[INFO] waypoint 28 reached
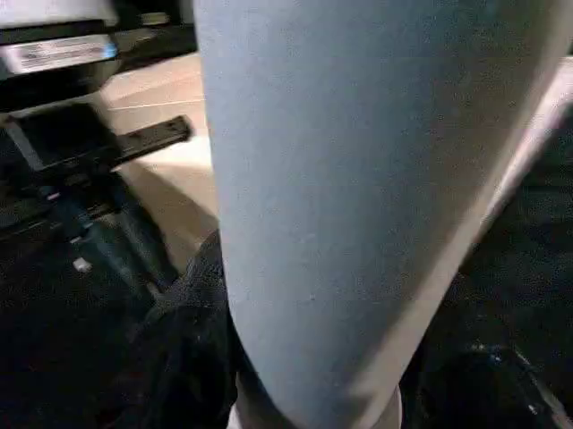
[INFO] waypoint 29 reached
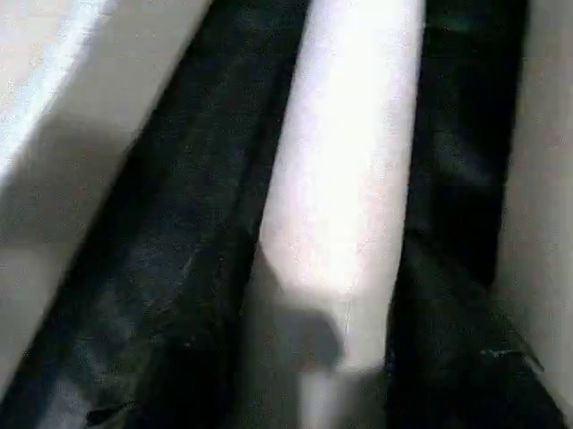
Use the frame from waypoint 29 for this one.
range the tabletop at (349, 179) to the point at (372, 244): 18 millimetres
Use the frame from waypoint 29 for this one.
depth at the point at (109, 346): 118 millimetres
